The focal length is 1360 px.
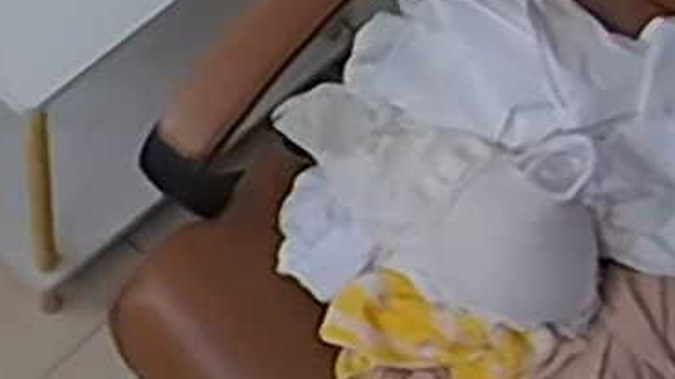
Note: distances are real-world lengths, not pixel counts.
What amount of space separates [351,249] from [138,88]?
0.515m

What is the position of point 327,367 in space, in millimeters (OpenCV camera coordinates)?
(-9, 157, 1201)

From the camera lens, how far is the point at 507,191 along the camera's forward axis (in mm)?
1130

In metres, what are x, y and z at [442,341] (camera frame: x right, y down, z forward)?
(0.090, 0.131, 1.179)

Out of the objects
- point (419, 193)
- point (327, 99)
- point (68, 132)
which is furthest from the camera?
point (68, 132)

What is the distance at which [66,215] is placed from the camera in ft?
5.133

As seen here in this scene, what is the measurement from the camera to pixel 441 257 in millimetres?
1153

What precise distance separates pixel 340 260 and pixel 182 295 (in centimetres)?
14.7

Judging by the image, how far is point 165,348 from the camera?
1.233 m

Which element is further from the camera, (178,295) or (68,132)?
(68,132)

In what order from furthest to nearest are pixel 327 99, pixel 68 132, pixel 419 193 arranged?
pixel 68 132, pixel 327 99, pixel 419 193

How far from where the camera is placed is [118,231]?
1582 millimetres

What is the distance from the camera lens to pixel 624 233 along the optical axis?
119.0 centimetres

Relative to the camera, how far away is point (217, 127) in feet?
3.897

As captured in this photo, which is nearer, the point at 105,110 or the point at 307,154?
the point at 307,154

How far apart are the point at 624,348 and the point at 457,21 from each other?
0.315 m

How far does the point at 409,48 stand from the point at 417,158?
0.374ft

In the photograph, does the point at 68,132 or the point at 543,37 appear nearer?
the point at 543,37

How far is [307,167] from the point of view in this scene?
1.258 m

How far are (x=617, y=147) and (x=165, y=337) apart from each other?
0.431 meters

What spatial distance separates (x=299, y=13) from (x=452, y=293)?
0.917 ft

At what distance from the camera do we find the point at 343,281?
1.217 metres

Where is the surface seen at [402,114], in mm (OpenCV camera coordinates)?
(57, -67, 1218)
